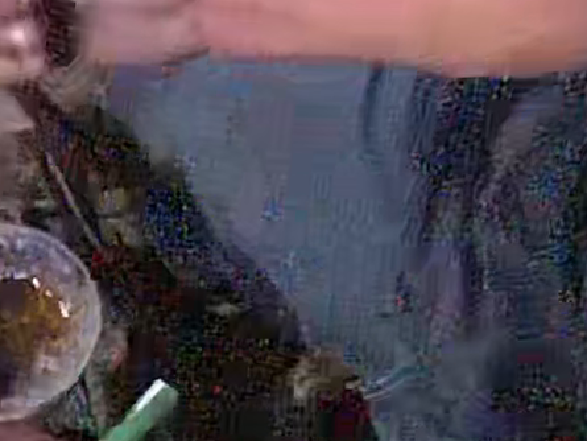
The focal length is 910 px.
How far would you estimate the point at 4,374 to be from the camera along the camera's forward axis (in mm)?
508

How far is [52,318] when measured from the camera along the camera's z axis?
542 millimetres

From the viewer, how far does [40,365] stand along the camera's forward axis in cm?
52.2

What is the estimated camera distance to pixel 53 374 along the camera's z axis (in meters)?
0.522

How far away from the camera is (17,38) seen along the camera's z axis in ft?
1.129
